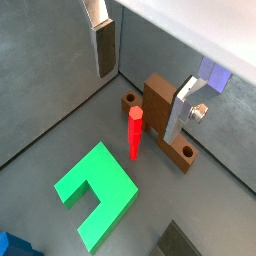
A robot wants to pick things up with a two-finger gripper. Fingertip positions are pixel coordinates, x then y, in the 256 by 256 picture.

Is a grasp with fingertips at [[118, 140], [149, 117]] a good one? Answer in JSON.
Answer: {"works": true}

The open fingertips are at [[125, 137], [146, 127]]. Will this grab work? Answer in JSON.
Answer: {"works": true}

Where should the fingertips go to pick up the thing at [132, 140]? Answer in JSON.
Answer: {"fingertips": [[121, 127], [147, 130]]}

